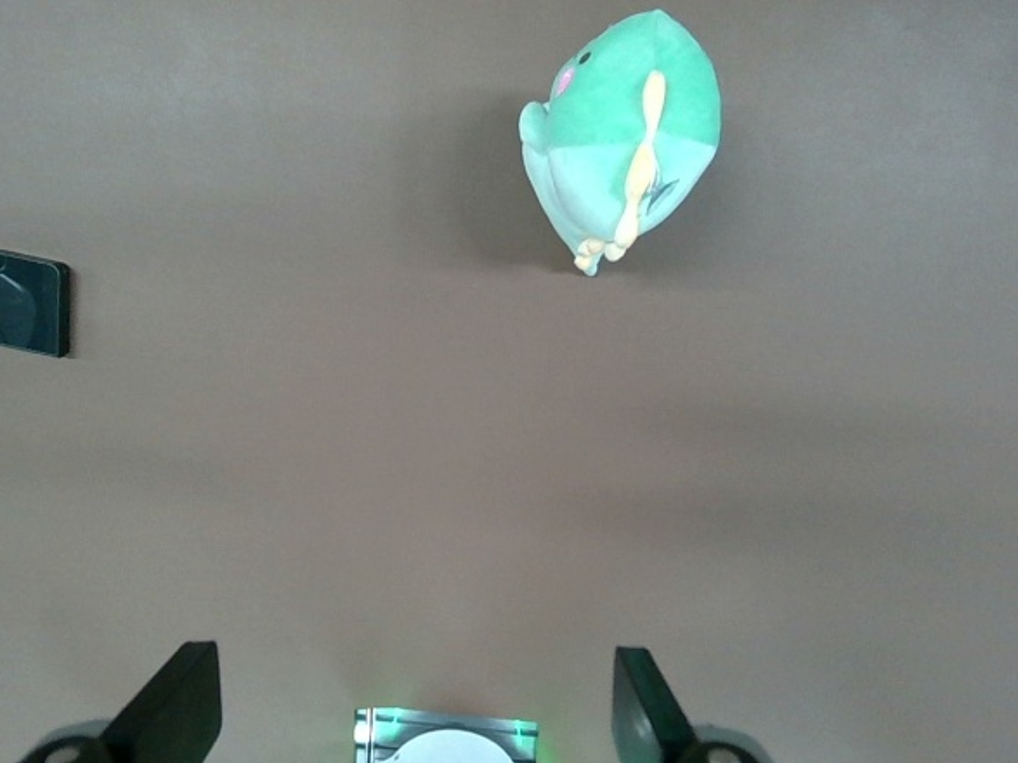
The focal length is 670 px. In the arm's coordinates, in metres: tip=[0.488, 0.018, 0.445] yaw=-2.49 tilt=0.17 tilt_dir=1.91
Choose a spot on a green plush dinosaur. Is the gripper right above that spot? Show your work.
Green plush dinosaur: at (623, 134)
Spot straight below the gripper: (475, 349)
Gap right in the picture ≈ 0.089 m
Gap up in the picture ≈ 0.152 m
Picture right, in the arm's axes = (cos(yaw), sin(yaw)) = (cos(-2.49), sin(-2.49)) = (-0.795, -0.606)
Picture up, in the arm's axes = (-sin(yaw), cos(yaw)) = (0.606, -0.795)
Move = gap right × picture right + gap up × picture up = 0.089 × (-0.795, -0.606) + 0.152 × (0.606, -0.795) = (0.021, -0.175) m
Goal = tip + move = (0.488, 0.018) + (0.021, -0.175) = (0.509, -0.157) m
Length of the move = √(0.021² + (-0.175)²) = 0.176 m
Lined up (within 0.02 m)? 0.176 ≥ 0.02, so no
